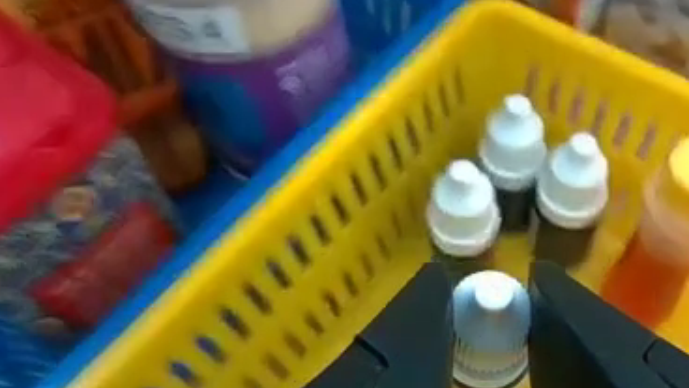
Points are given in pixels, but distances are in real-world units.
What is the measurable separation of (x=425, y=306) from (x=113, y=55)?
13.1 centimetres

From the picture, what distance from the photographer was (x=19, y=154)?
11.7cm

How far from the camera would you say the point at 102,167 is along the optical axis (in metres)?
0.125

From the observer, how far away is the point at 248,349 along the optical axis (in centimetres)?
14.6

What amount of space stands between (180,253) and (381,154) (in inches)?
2.02

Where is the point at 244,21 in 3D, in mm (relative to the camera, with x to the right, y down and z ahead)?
(-20, -36, 131)

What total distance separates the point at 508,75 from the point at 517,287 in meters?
0.081

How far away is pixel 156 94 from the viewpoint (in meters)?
0.186

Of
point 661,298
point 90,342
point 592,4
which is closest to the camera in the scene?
point 90,342

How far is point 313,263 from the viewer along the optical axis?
14.9cm

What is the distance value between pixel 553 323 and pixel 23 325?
0.105 m

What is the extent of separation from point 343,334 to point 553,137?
8.0 cm

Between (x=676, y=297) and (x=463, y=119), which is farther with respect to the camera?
(x=463, y=119)

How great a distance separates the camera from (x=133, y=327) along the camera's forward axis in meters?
0.122

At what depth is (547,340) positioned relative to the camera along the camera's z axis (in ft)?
0.274

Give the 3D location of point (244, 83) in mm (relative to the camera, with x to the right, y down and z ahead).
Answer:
(-22, -25, 144)

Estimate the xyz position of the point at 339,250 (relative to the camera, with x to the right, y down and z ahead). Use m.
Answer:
(-0.001, 0.014, 0.155)

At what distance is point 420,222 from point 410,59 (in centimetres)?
5.1

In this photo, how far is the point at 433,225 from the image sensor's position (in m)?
0.148

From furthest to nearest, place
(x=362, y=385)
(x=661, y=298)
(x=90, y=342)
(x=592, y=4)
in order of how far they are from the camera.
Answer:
(x=592, y=4)
(x=661, y=298)
(x=90, y=342)
(x=362, y=385)

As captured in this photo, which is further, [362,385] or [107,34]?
[107,34]

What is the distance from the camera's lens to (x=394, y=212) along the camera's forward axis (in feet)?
0.547

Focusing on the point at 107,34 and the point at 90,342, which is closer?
the point at 90,342
